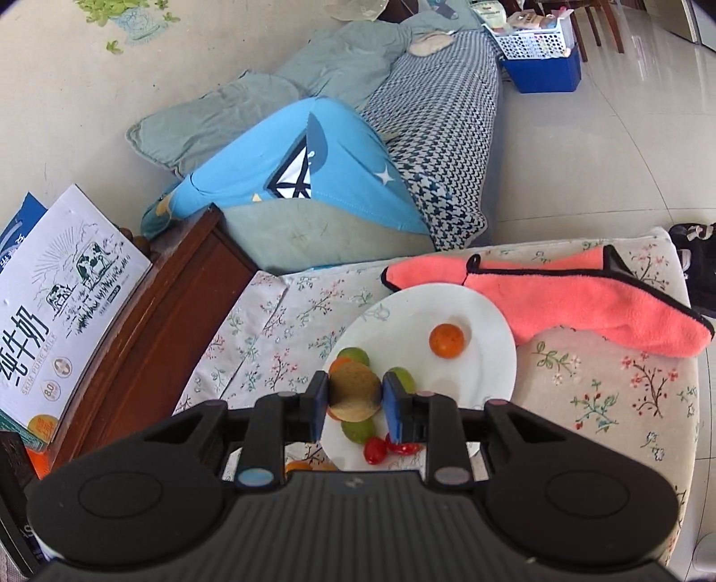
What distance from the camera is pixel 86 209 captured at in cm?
38.3

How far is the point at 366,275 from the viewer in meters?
0.456

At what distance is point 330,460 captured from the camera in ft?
0.945

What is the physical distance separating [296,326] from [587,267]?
373 millimetres

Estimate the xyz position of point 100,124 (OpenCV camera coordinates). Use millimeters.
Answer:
(-689, -485, 617)

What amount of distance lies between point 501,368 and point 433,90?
2.604 ft

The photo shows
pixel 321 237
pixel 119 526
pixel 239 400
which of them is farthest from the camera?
pixel 321 237

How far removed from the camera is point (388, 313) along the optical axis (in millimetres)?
358

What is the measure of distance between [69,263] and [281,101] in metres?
0.777

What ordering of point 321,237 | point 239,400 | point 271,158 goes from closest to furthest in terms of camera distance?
point 271,158 < point 239,400 < point 321,237

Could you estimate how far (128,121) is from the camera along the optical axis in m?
0.682

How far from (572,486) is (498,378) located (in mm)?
207

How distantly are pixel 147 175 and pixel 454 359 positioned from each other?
893 mm

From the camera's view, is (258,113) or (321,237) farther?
(258,113)

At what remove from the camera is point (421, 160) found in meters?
0.503

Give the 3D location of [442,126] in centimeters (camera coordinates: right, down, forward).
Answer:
(18.4, -36.0, 60.0)

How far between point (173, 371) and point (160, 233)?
0.359m

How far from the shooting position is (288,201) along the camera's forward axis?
0.439 meters

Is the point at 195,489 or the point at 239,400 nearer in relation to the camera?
the point at 195,489

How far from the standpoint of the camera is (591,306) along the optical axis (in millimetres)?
211

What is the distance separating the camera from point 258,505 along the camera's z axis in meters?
0.048

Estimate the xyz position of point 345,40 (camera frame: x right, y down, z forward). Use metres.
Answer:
(-0.031, -1.138, 1.130)

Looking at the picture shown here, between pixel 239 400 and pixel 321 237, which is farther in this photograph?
pixel 321 237
